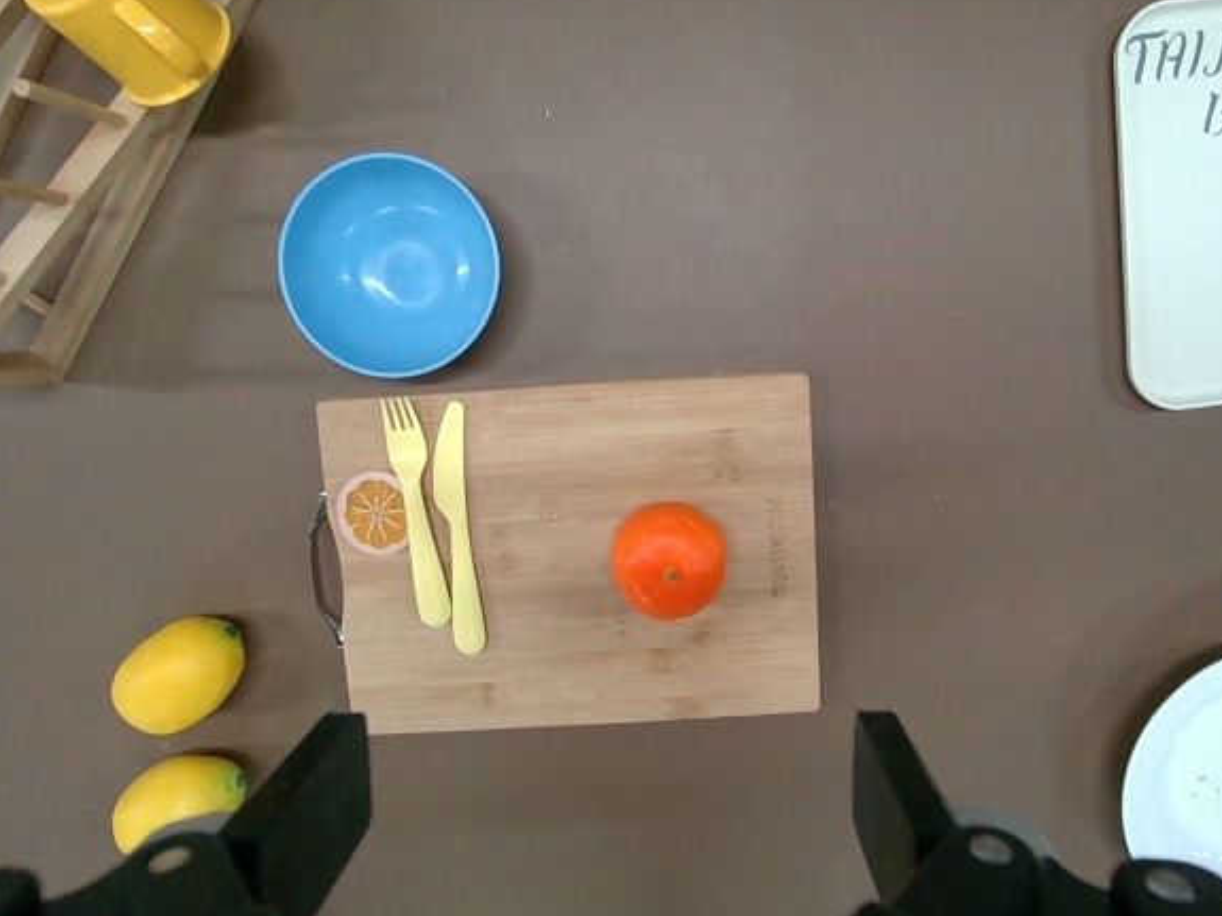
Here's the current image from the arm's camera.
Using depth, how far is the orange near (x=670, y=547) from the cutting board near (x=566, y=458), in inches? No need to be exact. Roughly 4 in.
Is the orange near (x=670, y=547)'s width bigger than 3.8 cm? Yep.
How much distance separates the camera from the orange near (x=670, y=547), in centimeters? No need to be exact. Roughly 50 cm.
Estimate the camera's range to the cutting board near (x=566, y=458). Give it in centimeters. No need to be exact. Roughly 55 cm.
